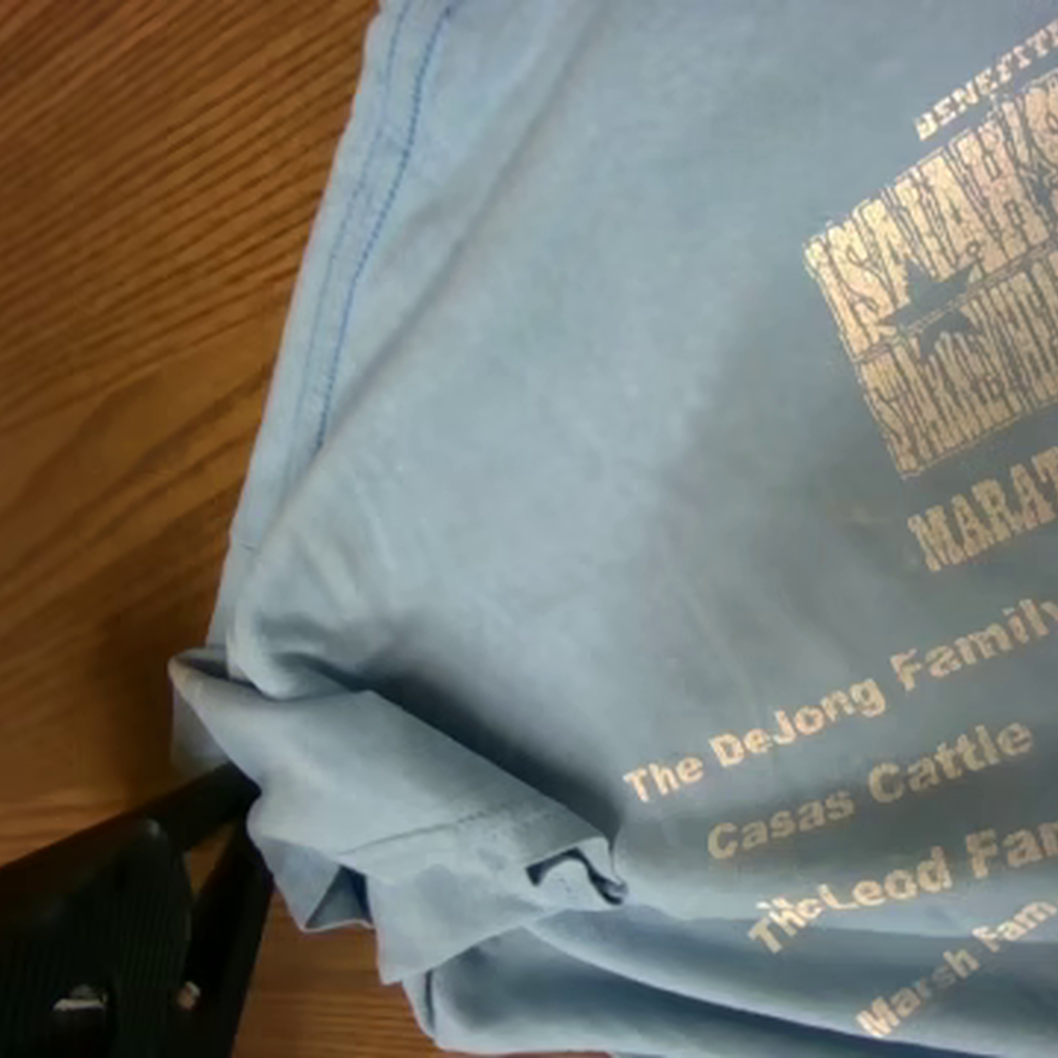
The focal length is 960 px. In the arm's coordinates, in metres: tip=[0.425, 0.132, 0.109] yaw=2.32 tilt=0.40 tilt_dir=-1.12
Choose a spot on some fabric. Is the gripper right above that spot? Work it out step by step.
Fabric: pixel (909, 498)
Where the gripper would land: (844, 532)
Error right in the picture ≈ 0.012 m
Error up in the picture ≈ 0.009 m
Picture right, in the arm's axes = (cos(yaw), sin(yaw)) = (cos(2.32), sin(2.32)) = (-0.681, 0.732)
Picture up, in the arm's axes = (-sin(yaw), cos(yaw)) = (-0.732, -0.681)
Move = error right · picture right + error up · picture up = 0.012 · (-0.681, 0.732) + 0.009 · (-0.732, -0.681) = (-0.015, 0.003) m
New position = tip + move = (0.425, 0.132) + (-0.015, 0.003) = (0.410, 0.135) m
Length of the move = √((-0.015)² + 0.003²) = 0.015 m
Lined up (within 0.02 m)? 0.015 < 0.02, so yes
